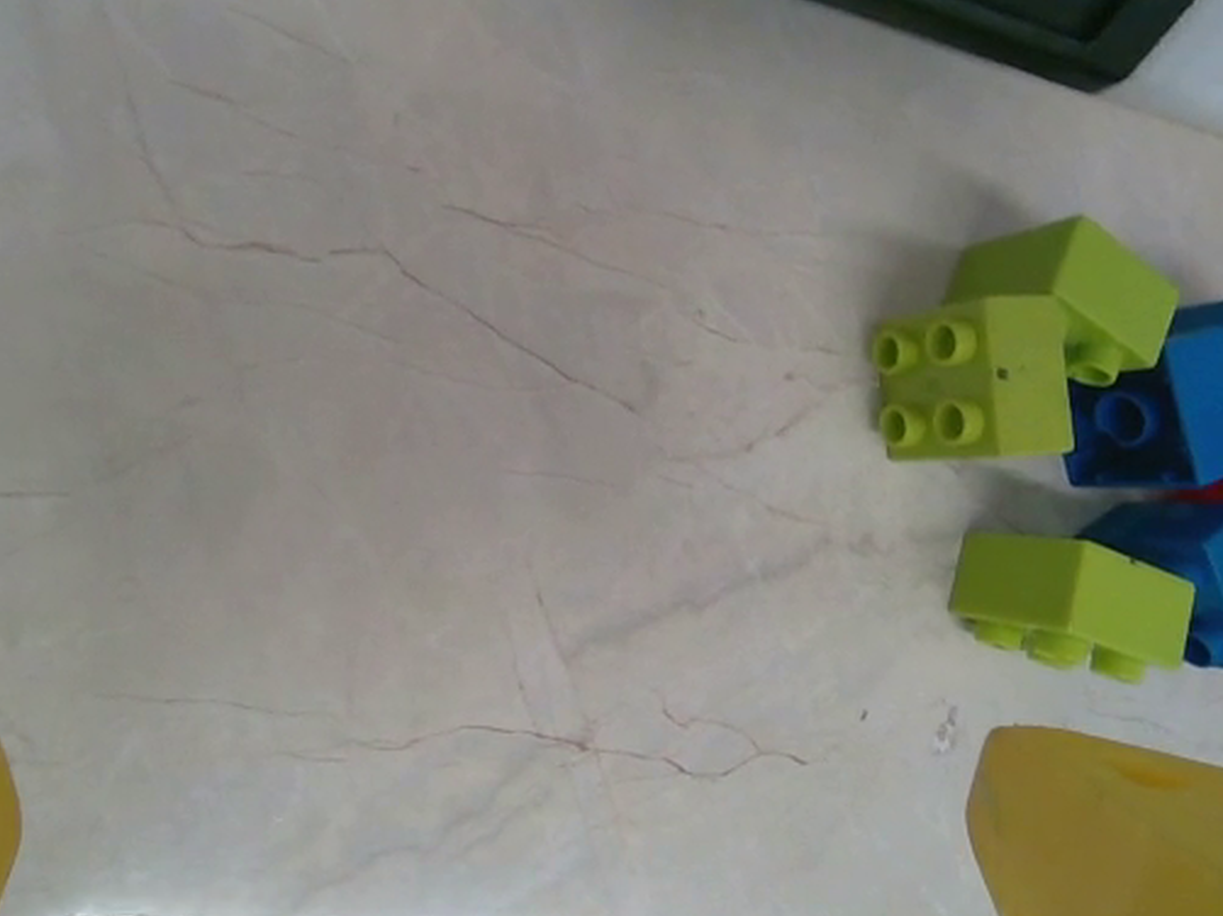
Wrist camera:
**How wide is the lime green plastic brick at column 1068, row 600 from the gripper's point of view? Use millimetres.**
26 mm.

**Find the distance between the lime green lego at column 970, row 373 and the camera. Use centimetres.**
18.9 cm.

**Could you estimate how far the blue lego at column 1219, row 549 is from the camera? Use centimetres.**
20.1 cm.

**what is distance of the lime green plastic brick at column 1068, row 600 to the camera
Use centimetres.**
18.8 cm.

